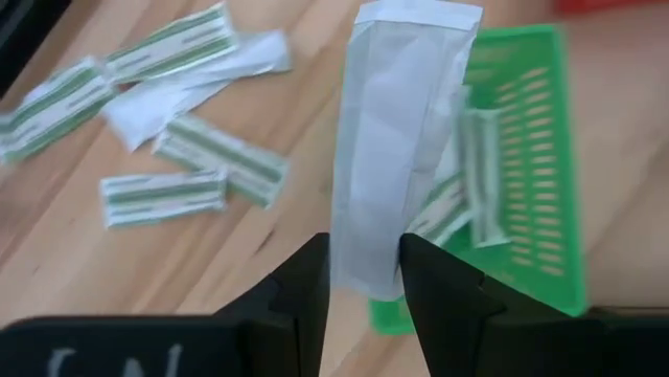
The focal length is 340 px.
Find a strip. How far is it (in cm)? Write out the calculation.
Pixel: (392, 147)
Opposite edges: (338, 132), (441, 156)
Size in pixels = √((441 − 338)² + (156 − 132)²) = 106 px
Actual size ≈ 3.2 cm
Depth = focal length × actual size / size in pixels = 340 × 3.2 / 106 = 10.3 cm
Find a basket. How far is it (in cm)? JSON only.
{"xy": [528, 157], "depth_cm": 19.9}
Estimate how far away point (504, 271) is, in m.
0.221
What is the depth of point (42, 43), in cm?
22.1
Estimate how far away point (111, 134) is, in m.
0.224
